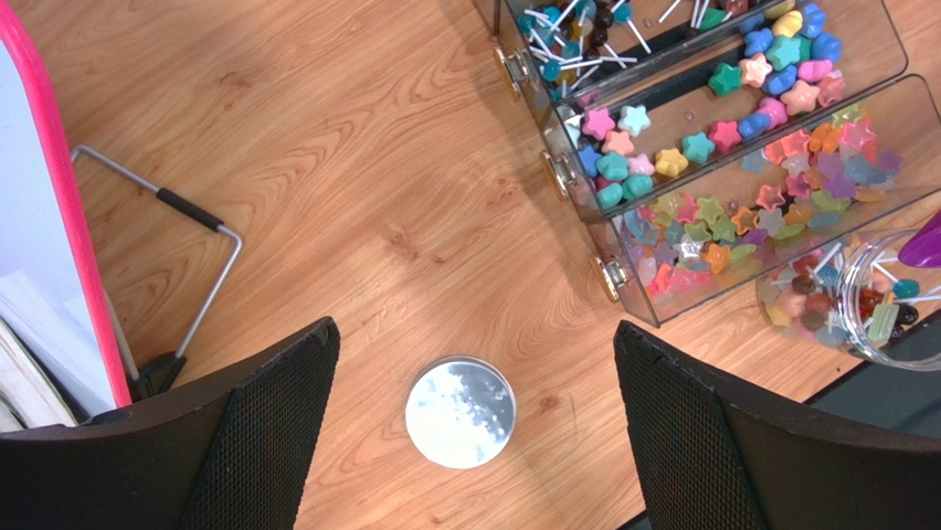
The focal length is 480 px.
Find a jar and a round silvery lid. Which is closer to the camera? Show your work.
Jar: at (844, 298), depth ≈ 28.9 cm
Round silvery lid: at (462, 403), depth ≈ 36.6 cm
Comparison: 28.9 < 36.6
Closer: jar
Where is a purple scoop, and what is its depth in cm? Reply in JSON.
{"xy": [919, 254], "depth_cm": 27.6}
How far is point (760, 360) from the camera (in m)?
0.376
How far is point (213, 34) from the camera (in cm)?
36.9
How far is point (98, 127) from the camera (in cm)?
37.1
